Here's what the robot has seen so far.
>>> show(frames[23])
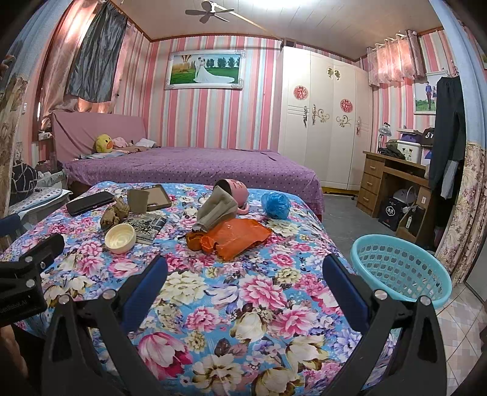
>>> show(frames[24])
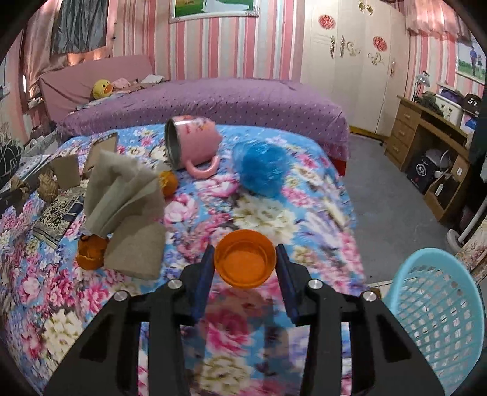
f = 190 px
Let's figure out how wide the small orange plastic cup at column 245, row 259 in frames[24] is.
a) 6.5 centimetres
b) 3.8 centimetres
b) 3.8 centimetres
